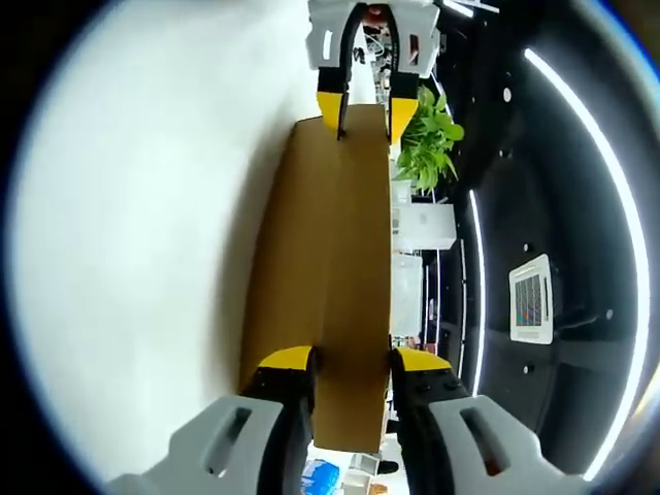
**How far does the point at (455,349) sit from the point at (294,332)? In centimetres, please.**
Somewhere around 542.7 centimetres.

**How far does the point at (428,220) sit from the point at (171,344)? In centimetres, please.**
Somewhere around 611.3 centimetres.

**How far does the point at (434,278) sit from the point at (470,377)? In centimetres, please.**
Somewhere around 304.8 centimetres.

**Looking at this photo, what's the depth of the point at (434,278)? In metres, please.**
About 5.751 metres.

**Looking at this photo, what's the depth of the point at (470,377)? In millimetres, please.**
The camera is 3229 millimetres from the point at (470,377).

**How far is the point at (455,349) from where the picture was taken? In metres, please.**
I'd estimate 4.325 metres.

